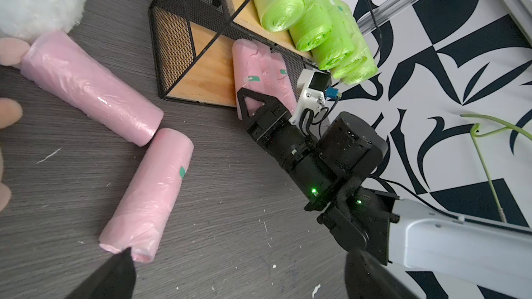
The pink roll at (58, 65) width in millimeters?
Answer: about 49 mm
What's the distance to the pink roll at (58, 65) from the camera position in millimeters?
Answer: about 231 mm
